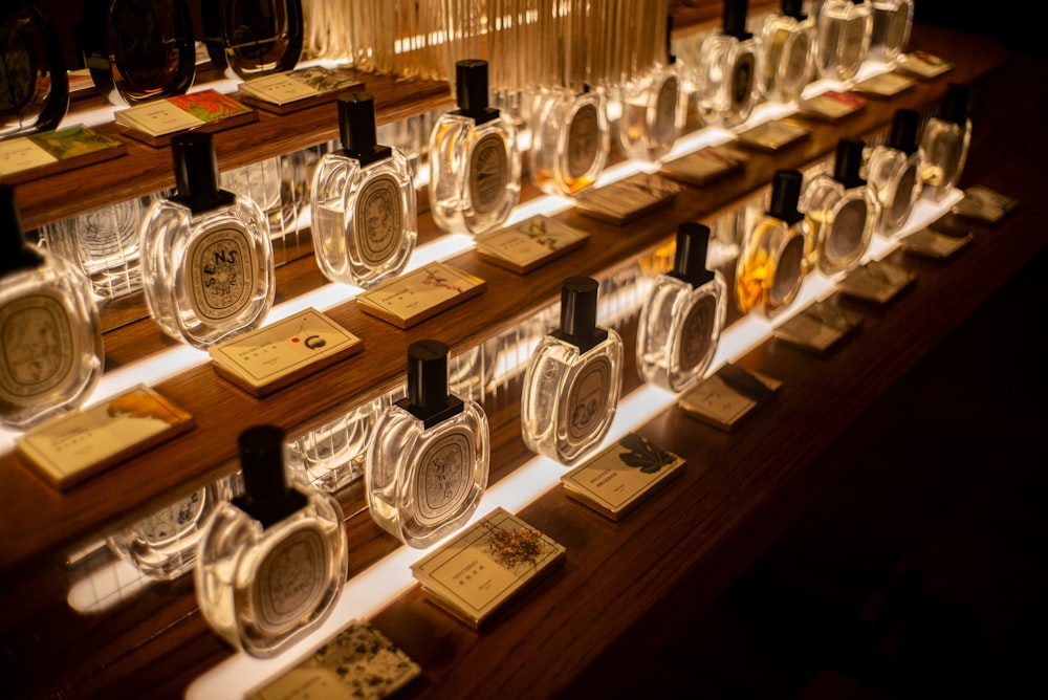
End to end, the glass perfume bottle seen at x=269, y=553 spans about 12.7cm.
Side to side, the width of the black bottle cap seen at x=266, y=477 is about 2.3cm.
Measured end to end, the small paper tag seen at x=101, y=435 is approximately 8.5cm.
